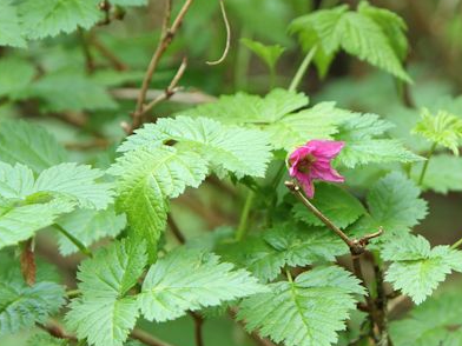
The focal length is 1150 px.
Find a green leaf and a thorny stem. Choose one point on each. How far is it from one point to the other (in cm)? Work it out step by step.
Green leaf: pixel (208, 142), depth ≈ 61.7 cm
Thorny stem: pixel (329, 223), depth ≈ 61.8 cm
Difference in the image plane ≈ 7.8 cm
Depth difference = 61.8 - 61.7 = 0.1 cm
Distance = √(difference in the image plane² + depth difference²) = √(7.8² + 0.1²) = 7.8 cm
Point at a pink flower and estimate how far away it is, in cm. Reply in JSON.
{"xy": [315, 164], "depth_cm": 62.6}
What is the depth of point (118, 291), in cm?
59.8
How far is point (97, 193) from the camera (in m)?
0.597
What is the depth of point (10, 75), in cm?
86.9
